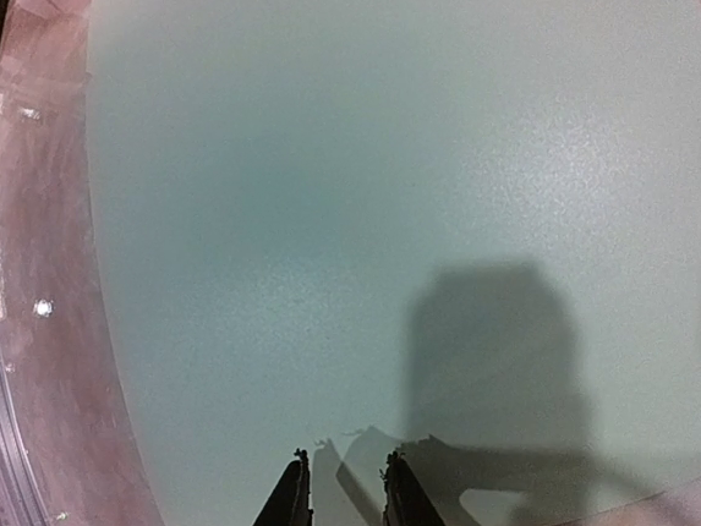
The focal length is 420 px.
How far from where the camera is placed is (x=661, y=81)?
2.93 inches

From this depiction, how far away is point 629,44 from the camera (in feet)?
0.25

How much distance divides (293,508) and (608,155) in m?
0.10

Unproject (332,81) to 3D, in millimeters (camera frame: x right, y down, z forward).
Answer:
(-5, -51, 109)

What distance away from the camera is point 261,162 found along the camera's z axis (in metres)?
0.12

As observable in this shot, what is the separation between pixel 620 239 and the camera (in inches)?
3.07

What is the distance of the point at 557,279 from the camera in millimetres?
84

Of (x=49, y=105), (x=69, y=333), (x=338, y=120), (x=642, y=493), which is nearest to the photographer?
(x=642, y=493)

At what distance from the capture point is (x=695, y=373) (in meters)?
0.07

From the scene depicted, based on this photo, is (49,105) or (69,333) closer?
(69,333)

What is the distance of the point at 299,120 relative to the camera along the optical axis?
4.47 inches

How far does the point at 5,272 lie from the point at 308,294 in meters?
0.23

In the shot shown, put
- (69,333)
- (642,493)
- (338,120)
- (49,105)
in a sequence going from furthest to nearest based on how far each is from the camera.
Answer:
(49,105) → (69,333) → (338,120) → (642,493)

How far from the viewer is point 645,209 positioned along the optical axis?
76 mm

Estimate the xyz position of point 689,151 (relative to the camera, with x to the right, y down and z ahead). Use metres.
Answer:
(0.078, -0.026, 0.072)

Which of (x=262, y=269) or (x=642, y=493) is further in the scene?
(x=262, y=269)

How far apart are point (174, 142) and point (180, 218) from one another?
29mm

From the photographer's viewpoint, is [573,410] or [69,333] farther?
[69,333]

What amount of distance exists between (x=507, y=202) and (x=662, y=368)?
0.172ft

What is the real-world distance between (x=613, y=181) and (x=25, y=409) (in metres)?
0.29

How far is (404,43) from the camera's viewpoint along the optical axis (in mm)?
101

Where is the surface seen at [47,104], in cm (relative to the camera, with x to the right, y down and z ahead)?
(-18.1, -9.5, 19.1)

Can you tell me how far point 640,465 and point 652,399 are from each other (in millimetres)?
16
